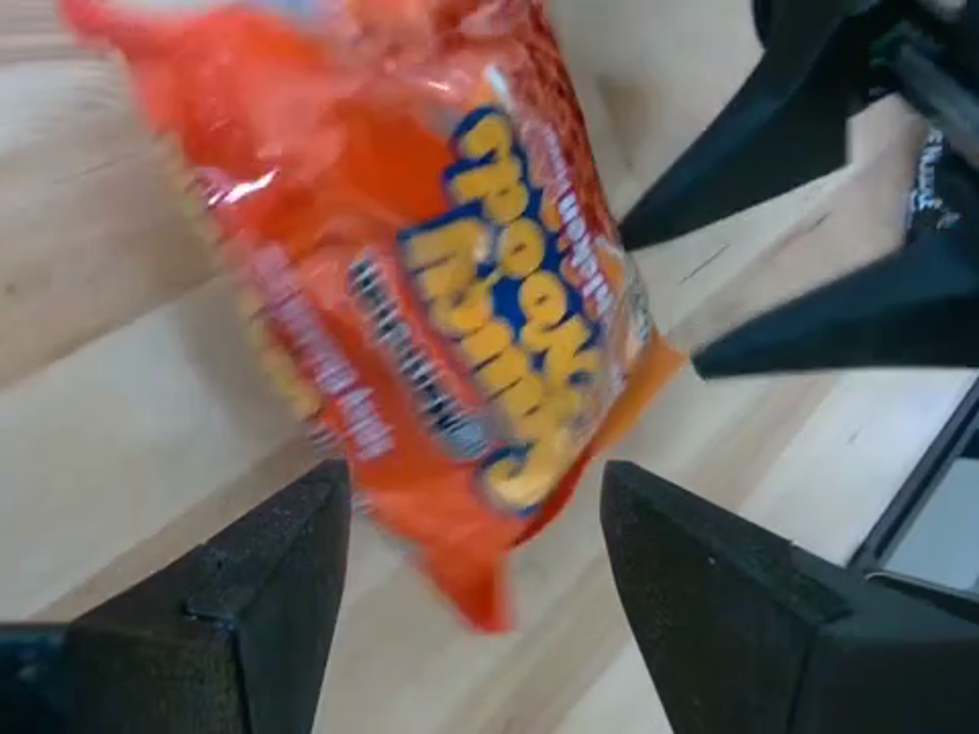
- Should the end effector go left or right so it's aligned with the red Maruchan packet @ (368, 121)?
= left
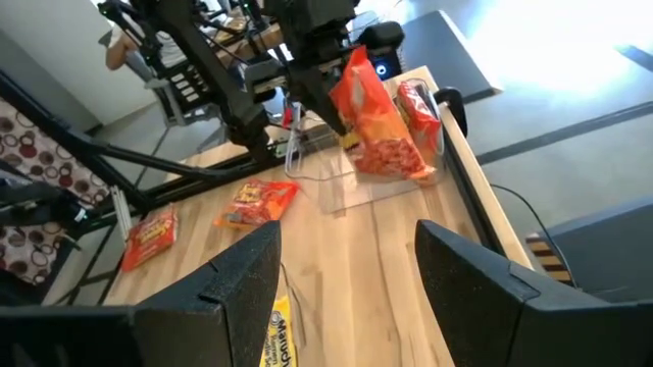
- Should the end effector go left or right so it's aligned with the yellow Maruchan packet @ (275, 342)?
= left
